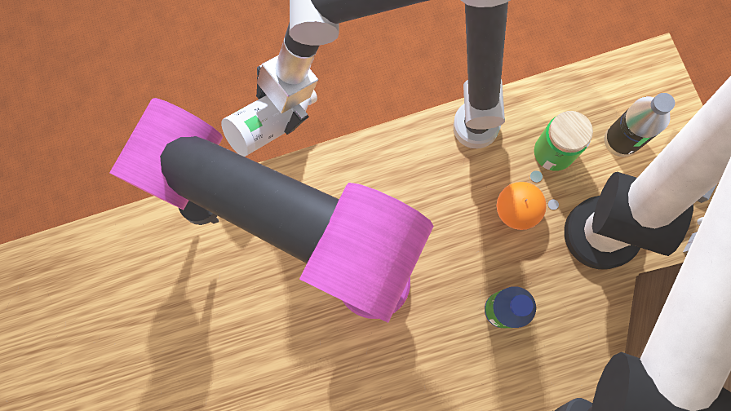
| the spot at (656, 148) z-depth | 1.056 m |
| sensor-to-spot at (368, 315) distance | 0.996 m |
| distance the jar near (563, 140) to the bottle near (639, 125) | 0.116 m |
